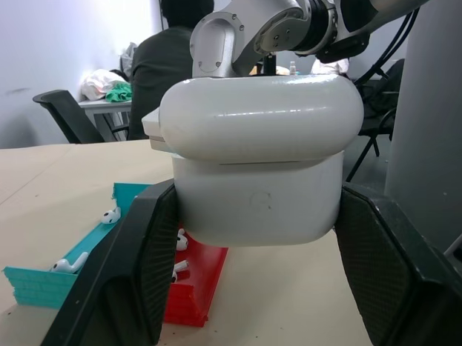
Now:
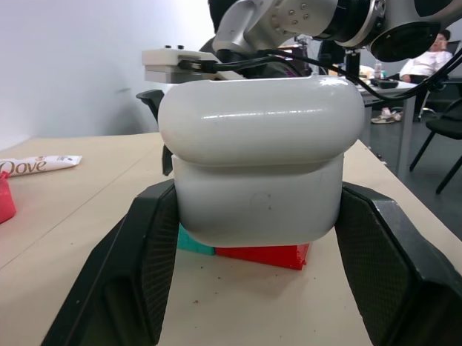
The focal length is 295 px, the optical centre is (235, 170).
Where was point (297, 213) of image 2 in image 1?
moved
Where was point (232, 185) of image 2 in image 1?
moved
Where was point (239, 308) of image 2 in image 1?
out of view
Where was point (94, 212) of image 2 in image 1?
out of view
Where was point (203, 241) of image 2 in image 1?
on the gripper
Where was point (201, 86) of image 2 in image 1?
moved
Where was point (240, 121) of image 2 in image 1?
moved
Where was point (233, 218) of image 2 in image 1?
moved
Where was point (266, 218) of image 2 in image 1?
moved
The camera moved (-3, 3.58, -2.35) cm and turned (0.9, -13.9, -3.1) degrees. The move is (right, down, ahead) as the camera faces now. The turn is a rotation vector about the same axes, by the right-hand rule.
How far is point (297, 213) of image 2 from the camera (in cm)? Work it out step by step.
Match in image 1: it moved, so can't triangulate
Depth by eye ≈ 8.3 cm
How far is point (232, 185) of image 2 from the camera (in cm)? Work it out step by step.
Match in image 1: it moved, so can't triangulate
Depth by eye ≈ 8.1 cm
